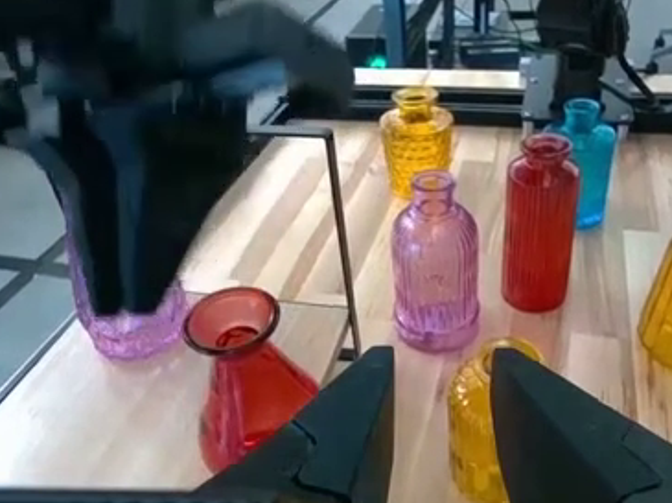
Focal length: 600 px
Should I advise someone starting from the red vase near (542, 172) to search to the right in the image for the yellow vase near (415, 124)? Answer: no
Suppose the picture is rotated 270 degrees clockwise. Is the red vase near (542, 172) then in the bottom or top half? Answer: top
